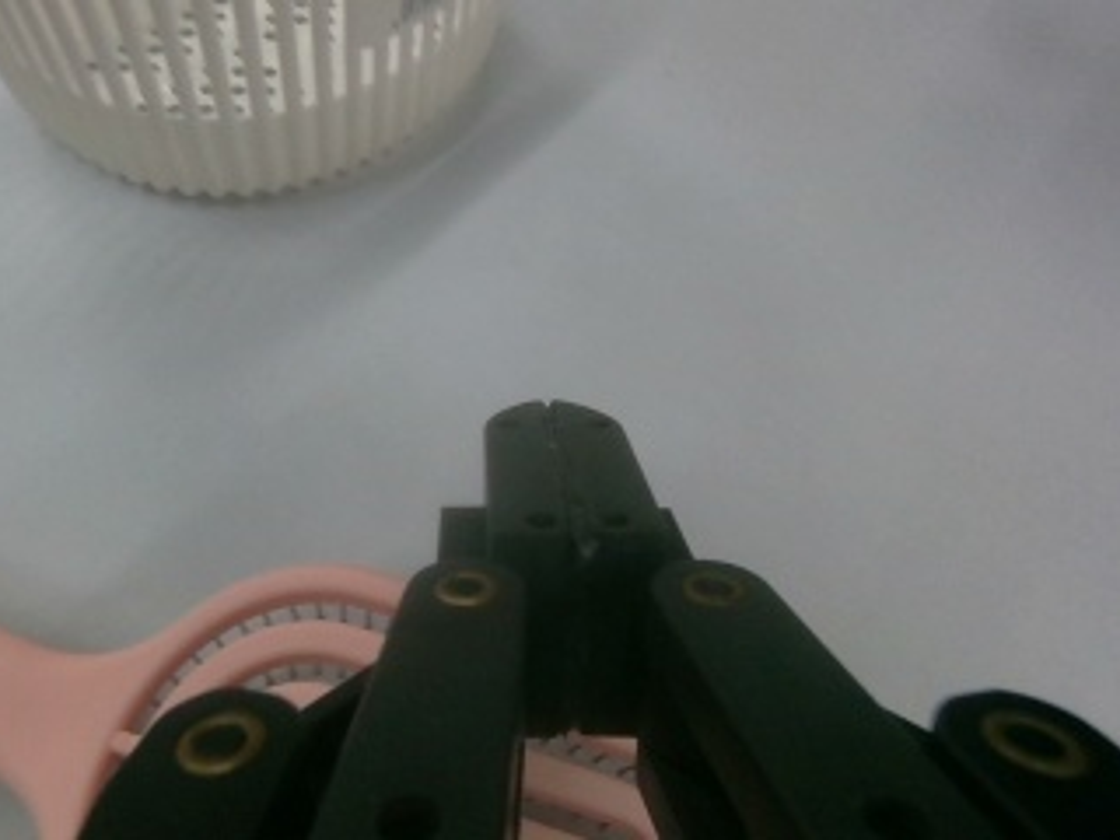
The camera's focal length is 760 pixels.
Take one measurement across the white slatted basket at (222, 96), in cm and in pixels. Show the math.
True size ~ 11.2 cm
Edge pixels: (19, 98), (453, 98)
Size in pixels = 453 - 19 = 434 px
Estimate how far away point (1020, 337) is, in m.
0.217
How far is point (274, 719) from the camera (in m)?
0.059
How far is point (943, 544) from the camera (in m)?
0.184
